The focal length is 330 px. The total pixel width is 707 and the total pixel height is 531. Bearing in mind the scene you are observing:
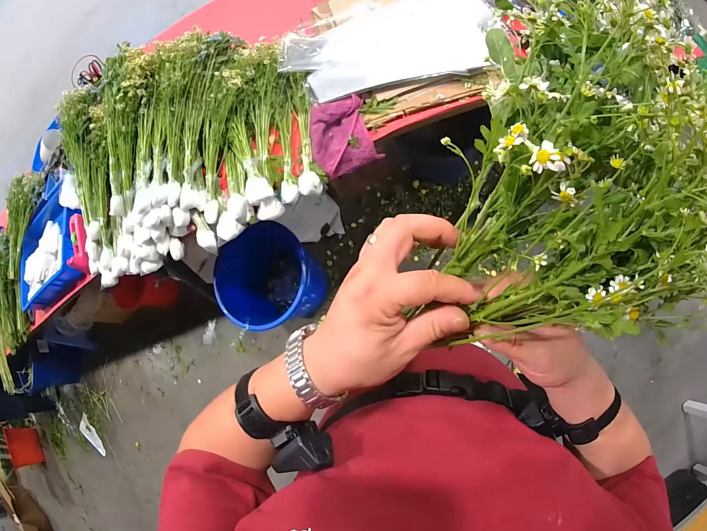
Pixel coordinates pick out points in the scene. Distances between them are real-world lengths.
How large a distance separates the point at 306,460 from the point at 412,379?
0.151 meters

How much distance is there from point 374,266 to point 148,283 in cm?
163.5

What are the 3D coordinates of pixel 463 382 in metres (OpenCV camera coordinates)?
(0.115, 0.125, 0.324)

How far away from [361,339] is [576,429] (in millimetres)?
245

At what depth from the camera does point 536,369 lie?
8.81 inches

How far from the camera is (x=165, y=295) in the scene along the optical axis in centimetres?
162.9

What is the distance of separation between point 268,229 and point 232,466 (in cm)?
96.2

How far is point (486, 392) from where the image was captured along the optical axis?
0.320 metres

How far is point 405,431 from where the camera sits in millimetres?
280

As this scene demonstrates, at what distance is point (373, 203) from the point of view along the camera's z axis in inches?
62.63

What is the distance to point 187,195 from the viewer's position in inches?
31.44

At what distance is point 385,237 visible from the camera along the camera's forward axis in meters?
0.231

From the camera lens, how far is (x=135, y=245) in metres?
0.828

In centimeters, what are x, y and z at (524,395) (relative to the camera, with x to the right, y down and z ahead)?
(19.1, 15.0, 32.3)

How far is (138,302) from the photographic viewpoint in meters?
1.632

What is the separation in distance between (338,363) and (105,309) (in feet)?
6.586

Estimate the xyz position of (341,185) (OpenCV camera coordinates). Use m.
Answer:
(-0.060, -0.389, 1.596)
